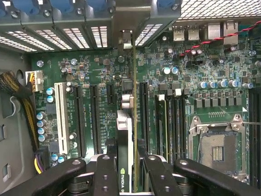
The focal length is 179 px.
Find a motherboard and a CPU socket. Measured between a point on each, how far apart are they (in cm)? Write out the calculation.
Motherboard: at (89, 69), depth ≈ 22.3 cm
CPU socket: at (218, 148), depth ≈ 23.3 cm
Difference across the image ≈ 19.7 cm
Depth difference = 23.3 - 22.3 = 1.0 cm
Straight-line distance = √(difference across the image² + depth difference²) = √(19.7² + 1.0²) = 19.7 cm
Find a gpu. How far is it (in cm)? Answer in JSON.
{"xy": [123, 123], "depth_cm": 13.5}
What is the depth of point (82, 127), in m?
0.224
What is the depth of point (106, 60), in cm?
22.1
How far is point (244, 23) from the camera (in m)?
0.206
